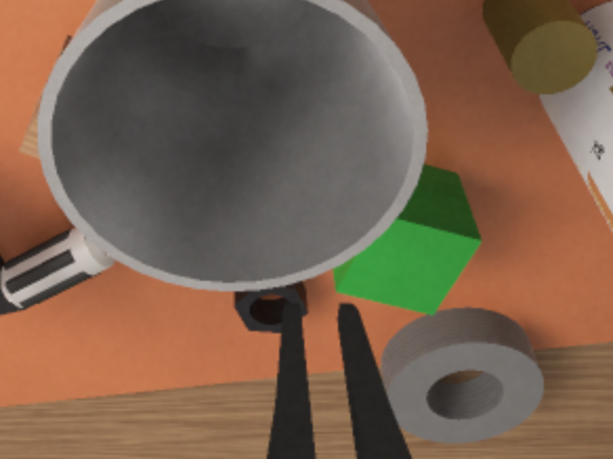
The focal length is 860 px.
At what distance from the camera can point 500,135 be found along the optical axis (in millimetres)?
312

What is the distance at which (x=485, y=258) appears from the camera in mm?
352

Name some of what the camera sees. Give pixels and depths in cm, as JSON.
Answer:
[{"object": "nut", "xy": [267, 309], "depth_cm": 35.5}, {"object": "cup", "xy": [231, 99], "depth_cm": 25.8}, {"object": "block", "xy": [416, 248], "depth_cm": 29.4}, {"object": "screwdriver", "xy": [51, 269], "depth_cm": 31.4}, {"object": "cylinder", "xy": [538, 32], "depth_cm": 24.6}]

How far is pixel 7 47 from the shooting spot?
0.27 metres

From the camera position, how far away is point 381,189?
0.20 metres

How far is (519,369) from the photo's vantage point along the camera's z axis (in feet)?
1.20

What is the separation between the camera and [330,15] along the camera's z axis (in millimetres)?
249
